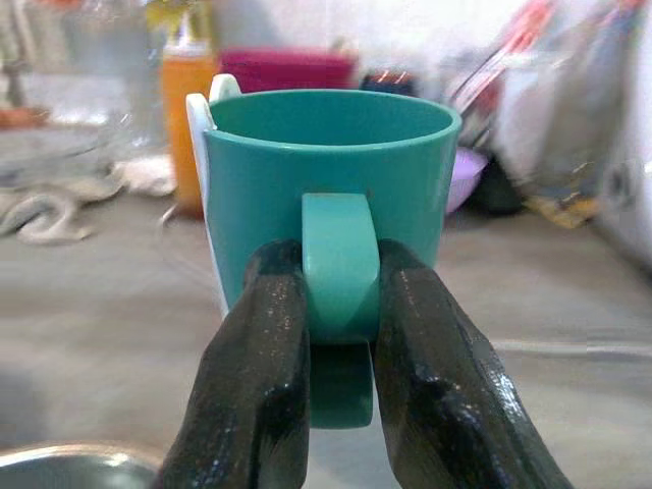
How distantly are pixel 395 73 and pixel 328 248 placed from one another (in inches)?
19.31

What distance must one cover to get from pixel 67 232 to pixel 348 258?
39.2cm

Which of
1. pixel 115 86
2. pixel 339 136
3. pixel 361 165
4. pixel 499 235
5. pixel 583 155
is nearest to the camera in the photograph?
pixel 361 165

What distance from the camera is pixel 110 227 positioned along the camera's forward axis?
0.412 metres

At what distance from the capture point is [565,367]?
0.820ft

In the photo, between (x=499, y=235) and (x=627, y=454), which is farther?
(x=499, y=235)

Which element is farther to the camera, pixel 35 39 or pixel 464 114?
pixel 35 39

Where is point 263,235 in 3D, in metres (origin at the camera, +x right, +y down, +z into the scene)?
(-0.016, -0.001, 0.112)

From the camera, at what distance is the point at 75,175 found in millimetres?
479

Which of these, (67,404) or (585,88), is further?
(585,88)

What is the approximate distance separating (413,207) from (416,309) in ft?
0.175

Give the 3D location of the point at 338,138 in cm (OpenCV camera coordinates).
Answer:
(0.7, -4.5, 18.0)

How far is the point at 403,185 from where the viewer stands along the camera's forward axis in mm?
108

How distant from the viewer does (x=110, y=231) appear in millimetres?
402

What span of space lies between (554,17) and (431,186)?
1.573ft

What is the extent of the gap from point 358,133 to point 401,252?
10.4 cm

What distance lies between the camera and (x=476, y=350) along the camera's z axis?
0.202 feet

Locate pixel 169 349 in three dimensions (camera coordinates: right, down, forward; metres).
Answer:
(-0.096, 0.068, 0.256)

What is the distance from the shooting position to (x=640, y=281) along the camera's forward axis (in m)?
0.343

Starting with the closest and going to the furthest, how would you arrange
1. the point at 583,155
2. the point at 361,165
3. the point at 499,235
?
the point at 361,165 < the point at 499,235 < the point at 583,155

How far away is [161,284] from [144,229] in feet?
0.362

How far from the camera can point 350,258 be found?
0.261 feet

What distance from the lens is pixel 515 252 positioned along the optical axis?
15.25 inches
